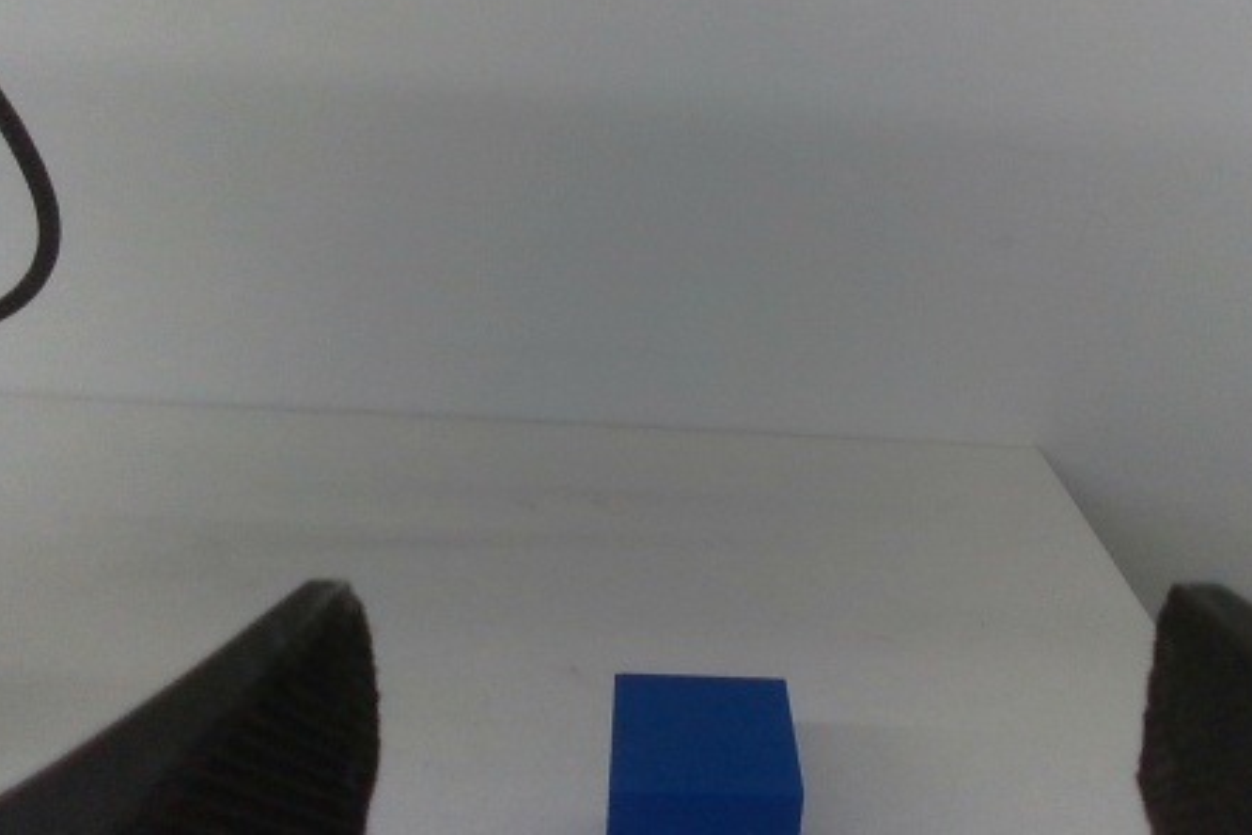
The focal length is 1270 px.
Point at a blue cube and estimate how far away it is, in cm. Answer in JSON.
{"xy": [706, 768], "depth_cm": 33.4}
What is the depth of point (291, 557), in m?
0.518
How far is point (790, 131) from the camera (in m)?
0.630
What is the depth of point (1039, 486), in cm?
63.9
